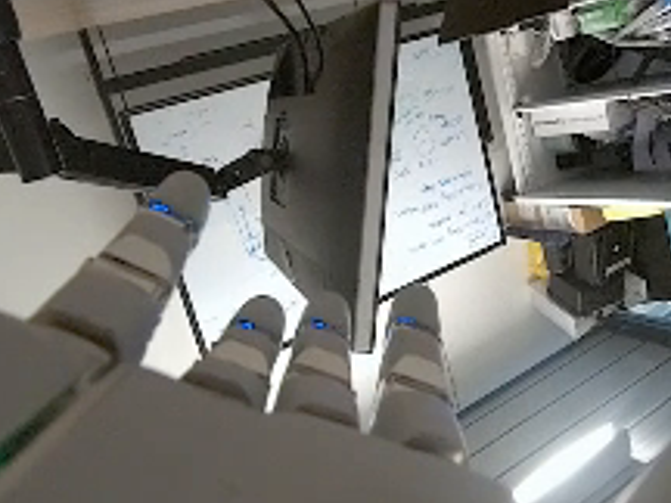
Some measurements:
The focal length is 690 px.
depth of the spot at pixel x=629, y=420 Approximately 2.50 m
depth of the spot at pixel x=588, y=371 Approximately 2.89 m
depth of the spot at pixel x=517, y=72 Approximately 2.55 m
